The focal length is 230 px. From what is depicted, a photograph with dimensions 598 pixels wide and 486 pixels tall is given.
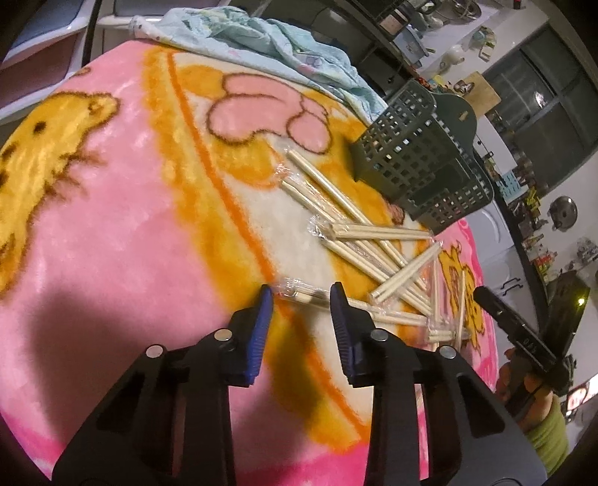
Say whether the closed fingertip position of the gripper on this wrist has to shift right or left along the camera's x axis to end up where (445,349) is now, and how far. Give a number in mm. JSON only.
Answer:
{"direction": "right", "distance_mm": 53}

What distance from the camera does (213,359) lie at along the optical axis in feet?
0.213

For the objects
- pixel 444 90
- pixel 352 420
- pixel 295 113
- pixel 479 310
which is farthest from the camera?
pixel 444 90

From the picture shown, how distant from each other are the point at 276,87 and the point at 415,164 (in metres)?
0.187

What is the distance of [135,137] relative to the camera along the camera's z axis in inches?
4.35

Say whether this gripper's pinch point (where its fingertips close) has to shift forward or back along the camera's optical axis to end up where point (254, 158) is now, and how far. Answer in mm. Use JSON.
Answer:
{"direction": "forward", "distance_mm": 31}

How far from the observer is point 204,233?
0.115 m

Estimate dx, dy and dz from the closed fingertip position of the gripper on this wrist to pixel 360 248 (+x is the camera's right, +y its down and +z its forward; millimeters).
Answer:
(50, -27, 49)

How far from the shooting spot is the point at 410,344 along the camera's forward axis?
0.168m

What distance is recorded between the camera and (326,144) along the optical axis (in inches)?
9.16

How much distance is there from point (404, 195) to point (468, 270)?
0.279 meters

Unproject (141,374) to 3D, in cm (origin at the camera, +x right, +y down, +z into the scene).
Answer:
(-5.1, 4.5, 5.2)

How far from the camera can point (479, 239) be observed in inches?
45.68

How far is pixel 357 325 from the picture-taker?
0.279 feet

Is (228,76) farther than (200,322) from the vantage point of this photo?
Yes

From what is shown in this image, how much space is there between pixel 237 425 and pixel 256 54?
0.403 metres

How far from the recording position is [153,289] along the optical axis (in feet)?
0.288

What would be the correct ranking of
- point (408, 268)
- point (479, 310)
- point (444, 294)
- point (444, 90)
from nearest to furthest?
point (408, 268) → point (444, 294) → point (479, 310) → point (444, 90)

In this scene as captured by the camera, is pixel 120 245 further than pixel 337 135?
No

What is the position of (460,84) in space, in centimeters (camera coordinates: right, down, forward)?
(111.7, -106.1, 102.1)

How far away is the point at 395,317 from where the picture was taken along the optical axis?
0.169 metres

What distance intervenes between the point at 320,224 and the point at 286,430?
13.6 cm

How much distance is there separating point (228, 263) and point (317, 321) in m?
0.061

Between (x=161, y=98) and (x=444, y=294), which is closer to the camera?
(x=161, y=98)

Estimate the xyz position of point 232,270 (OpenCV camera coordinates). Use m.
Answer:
(-0.034, 0.017, 0.115)

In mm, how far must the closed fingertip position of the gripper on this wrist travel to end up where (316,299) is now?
11

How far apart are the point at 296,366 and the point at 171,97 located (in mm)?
213
